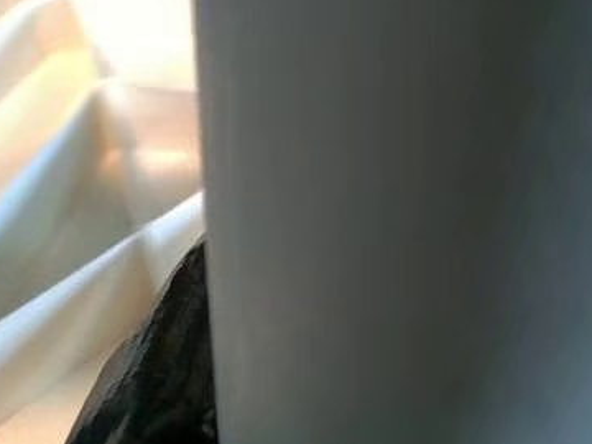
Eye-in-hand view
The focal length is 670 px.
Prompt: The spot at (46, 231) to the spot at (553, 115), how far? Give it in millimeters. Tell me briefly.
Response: Around 227 mm, point to point.

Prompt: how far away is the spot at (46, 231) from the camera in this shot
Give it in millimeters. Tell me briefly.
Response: Somewhere near 245 mm.

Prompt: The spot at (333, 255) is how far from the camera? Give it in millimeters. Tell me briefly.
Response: Looks like 56 mm.

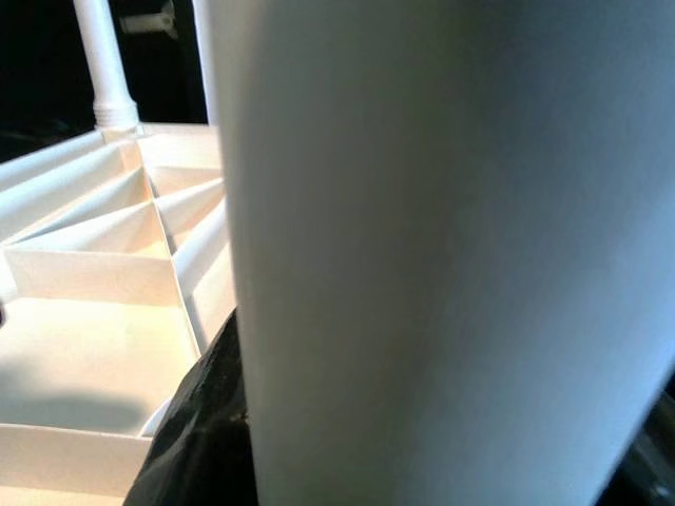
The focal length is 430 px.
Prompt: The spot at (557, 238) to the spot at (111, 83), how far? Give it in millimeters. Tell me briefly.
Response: Around 491 mm, point to point.

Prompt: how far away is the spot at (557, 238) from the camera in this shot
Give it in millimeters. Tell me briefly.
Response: Somewhere near 50 mm.

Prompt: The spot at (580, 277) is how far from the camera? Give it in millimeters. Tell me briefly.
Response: Looks like 52 mm.

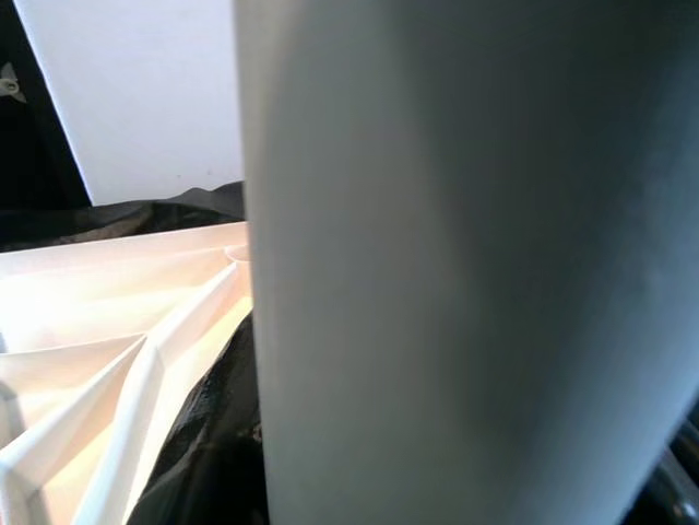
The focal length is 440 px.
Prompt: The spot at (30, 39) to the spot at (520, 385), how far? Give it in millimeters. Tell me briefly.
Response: Around 742 mm, point to point.

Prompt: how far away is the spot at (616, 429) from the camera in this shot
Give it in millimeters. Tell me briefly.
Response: Somewhere near 59 mm.

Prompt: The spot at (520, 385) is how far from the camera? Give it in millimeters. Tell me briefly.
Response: Looks like 59 mm.

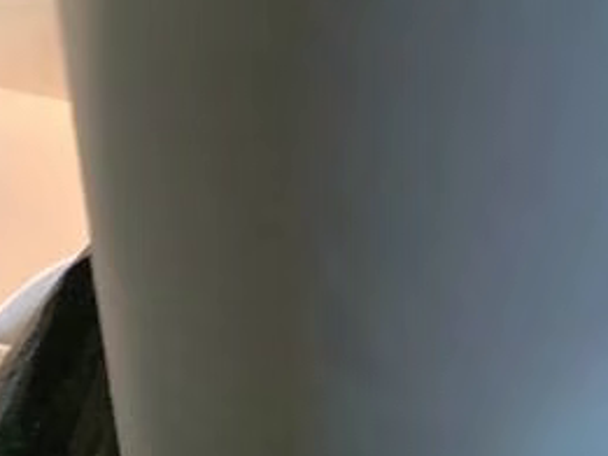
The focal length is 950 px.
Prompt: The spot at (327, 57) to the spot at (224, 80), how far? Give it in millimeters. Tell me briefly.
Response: Around 6 mm, point to point.

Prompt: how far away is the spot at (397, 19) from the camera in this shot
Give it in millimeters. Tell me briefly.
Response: Somewhere near 49 mm.

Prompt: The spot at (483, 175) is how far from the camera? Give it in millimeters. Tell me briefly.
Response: Looks like 53 mm.

